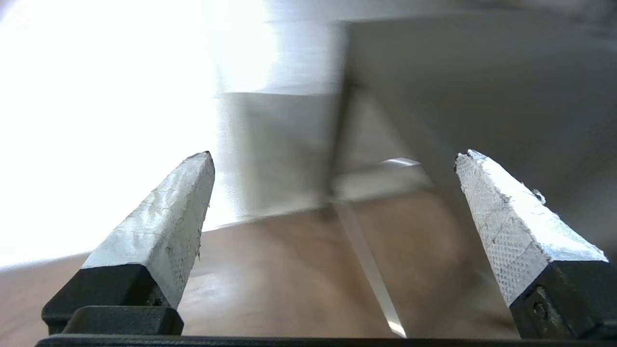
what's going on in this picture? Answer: a gripper with silvery, tape-like finger pads is open in front of a blurry scene with a dark grey, furniture-like object on the right, a brown surface below and a very bright area on the left.
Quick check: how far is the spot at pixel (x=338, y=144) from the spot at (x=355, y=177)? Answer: 32.1 centimetres
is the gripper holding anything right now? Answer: no, nothing
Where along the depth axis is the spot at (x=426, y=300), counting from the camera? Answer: 76.8 centimetres
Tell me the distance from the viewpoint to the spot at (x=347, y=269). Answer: 80.6 centimetres
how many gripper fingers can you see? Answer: two
